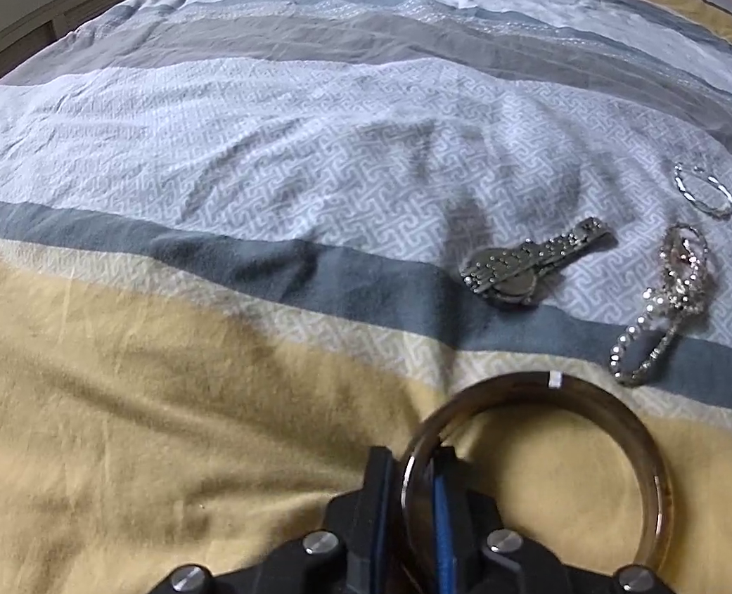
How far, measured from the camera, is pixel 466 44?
293 mm

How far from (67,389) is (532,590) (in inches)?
5.60

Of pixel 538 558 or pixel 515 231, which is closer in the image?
pixel 538 558

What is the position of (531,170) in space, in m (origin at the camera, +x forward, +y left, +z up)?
(0.173, -0.071, 0.057)

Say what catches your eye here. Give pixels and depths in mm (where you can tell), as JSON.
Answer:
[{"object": "wristwatch", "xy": [525, 274], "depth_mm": 139}, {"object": "duvet", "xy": [67, 407], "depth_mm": 112}, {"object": "amber bangle", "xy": [643, 457]}, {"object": "beaded chain", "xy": [664, 310]}]

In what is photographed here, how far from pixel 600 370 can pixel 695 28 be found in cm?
104.4

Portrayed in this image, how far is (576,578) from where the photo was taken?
62mm

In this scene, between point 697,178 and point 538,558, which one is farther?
point 697,178

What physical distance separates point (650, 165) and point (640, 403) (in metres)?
0.15

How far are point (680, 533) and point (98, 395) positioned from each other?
0.577 ft

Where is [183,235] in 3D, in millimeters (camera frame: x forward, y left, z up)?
(157, 71, 25)

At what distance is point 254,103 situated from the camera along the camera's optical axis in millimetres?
225

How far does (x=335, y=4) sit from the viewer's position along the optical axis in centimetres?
40.5

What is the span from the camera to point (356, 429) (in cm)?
10.9

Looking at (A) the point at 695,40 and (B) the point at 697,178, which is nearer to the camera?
(B) the point at 697,178

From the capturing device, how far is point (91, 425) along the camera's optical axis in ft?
0.36

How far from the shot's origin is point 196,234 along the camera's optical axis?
15.7cm

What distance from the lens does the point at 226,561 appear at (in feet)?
0.28
